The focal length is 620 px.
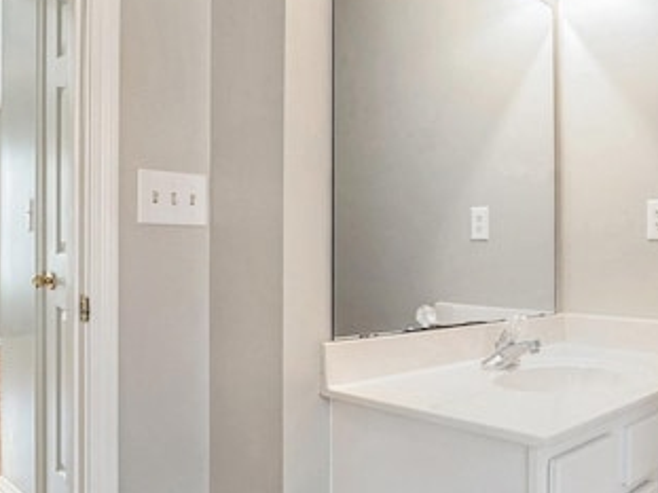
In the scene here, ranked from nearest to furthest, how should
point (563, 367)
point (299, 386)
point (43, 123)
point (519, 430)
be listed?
point (519, 430) < point (299, 386) < point (563, 367) < point (43, 123)

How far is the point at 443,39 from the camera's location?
181 centimetres

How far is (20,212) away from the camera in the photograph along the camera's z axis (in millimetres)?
2761

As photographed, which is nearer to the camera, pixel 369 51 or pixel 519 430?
pixel 519 430

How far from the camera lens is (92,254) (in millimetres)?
1444

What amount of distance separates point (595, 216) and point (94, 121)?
149 centimetres

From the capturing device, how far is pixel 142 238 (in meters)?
1.52

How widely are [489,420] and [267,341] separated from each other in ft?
1.72

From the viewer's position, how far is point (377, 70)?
5.23 feet

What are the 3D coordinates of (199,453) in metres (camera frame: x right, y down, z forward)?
(-0.31, 0.51, 1.60)

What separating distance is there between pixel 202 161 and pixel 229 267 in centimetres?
28

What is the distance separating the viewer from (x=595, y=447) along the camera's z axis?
1.15m

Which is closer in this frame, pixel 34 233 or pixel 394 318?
pixel 394 318

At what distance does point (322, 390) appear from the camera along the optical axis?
1432 millimetres

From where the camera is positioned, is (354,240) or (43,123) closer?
(354,240)

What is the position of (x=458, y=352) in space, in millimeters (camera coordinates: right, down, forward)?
(365, 296, 1699)

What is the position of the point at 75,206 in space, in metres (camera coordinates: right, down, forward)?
(-0.55, -0.09, 1.47)

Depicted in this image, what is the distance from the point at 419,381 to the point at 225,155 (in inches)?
28.5

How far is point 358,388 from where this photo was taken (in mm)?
1432

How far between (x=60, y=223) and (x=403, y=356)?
1.47 metres

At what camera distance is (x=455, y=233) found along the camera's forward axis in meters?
1.82

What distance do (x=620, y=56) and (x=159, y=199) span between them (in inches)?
58.0

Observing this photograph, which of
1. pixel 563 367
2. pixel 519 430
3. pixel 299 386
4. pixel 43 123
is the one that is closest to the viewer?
pixel 519 430
